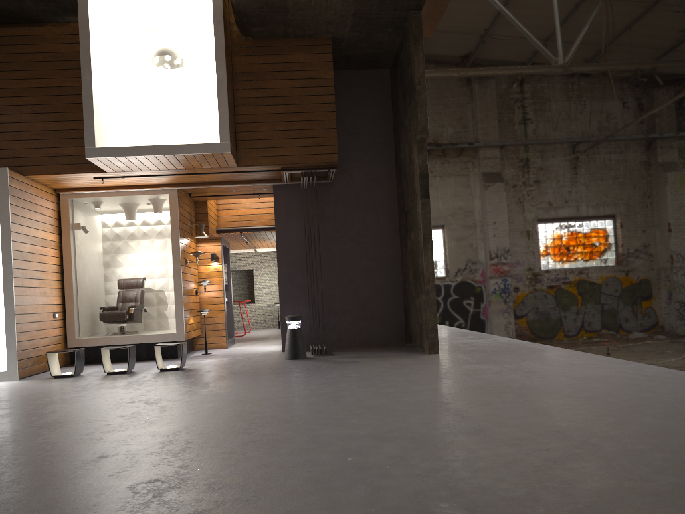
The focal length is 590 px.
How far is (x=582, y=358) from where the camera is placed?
738 centimetres

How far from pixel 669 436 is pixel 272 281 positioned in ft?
56.2

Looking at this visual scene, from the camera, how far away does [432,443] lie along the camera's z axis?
370 centimetres

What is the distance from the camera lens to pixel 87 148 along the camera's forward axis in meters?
8.23

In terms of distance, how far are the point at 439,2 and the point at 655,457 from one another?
501 inches

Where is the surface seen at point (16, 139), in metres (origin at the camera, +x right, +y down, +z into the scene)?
(-5.00, -2.25, 9.08)

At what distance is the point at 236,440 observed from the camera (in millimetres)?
4087

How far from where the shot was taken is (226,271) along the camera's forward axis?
44.1ft

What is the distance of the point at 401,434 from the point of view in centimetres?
397

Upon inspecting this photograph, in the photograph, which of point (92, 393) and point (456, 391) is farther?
point (92, 393)

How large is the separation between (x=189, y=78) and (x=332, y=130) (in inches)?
107

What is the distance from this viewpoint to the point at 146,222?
1206 centimetres

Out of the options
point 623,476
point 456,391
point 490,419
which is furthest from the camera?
point 456,391

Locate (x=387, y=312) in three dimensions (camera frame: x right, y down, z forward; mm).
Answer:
(826, 467, 10834)

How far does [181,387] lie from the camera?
6.88m

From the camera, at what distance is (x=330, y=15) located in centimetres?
871

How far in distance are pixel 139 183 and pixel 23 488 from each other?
765cm

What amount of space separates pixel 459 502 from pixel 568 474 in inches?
26.2

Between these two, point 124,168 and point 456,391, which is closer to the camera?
point 456,391

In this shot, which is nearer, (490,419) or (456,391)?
(490,419)

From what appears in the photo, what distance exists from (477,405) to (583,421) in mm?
935

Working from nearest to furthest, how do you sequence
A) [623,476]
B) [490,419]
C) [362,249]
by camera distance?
[623,476] → [490,419] → [362,249]

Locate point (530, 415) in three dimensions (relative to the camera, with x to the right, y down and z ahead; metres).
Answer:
(1.37, 0.94, 4.33)
